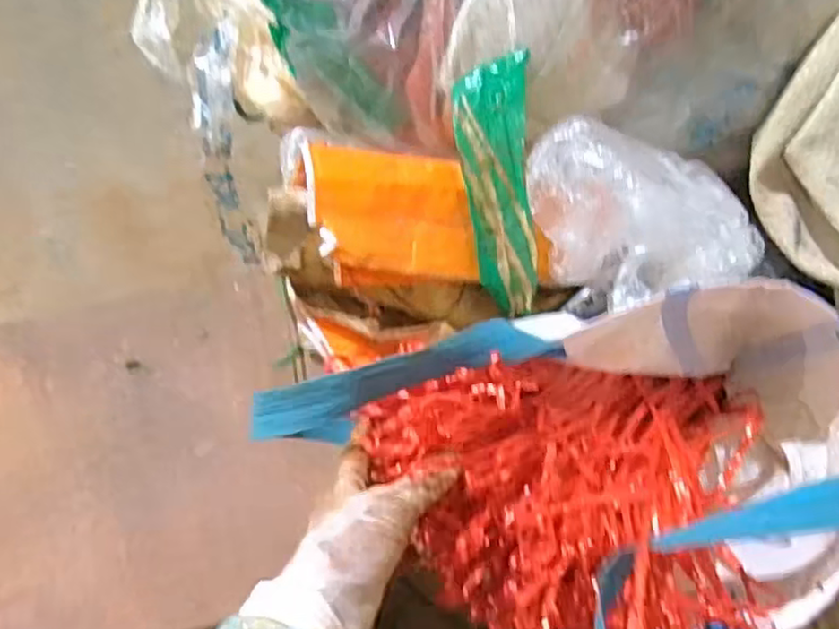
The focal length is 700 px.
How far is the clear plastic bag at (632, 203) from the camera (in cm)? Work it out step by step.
Edge pixels: (533, 214), (749, 215)
Real size ~ 13.8 cm
Size in pixels = sqrt((749 - 533)**2 + (215 - 214)**2) = 216 px
Distance = focal length * real size / size in pixels = 700 * 13.8 / 216 = 44.7 cm
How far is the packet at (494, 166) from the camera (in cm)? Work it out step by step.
Edge pixels: (496, 58), (508, 316)
Real size ~ 17.2 cm
Size in pixels = sqrt((508 - 496)**2 + (316 - 58)**2) = 258 px
Distance = focal length * real size / size in pixels = 700 * 17.2 / 258 = 46.7 cm
